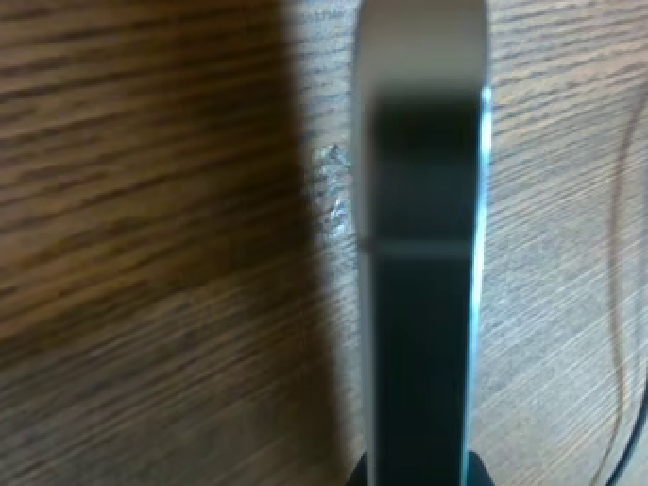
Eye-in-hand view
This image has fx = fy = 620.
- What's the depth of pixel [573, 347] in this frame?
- Estimated at 8.0 inches.
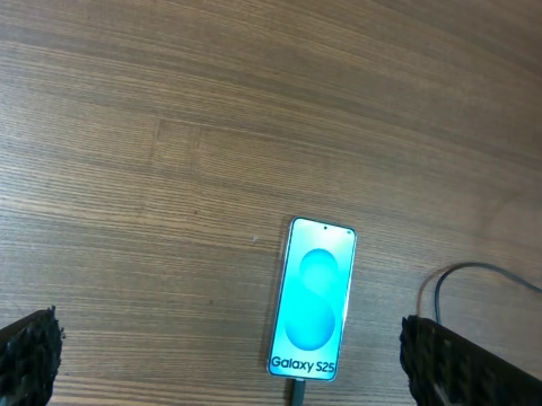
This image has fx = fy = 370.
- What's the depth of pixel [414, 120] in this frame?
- Estimated at 16.7 inches.
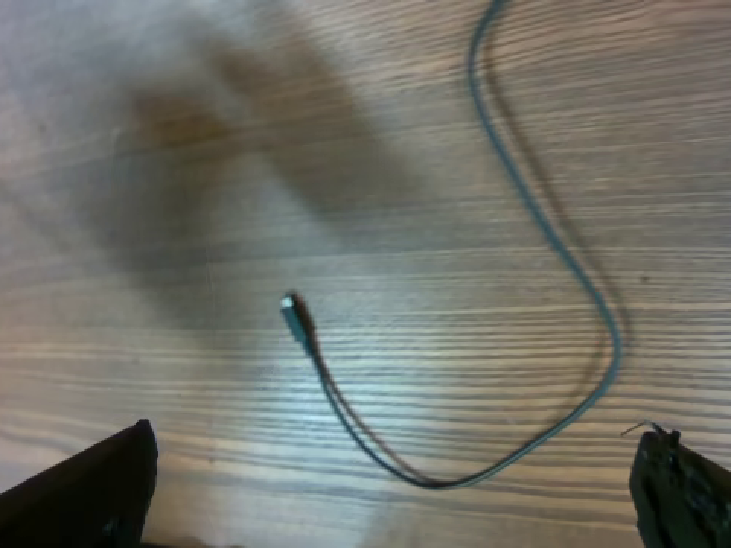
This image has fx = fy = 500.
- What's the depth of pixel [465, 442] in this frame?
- Estimated at 11.9 inches.
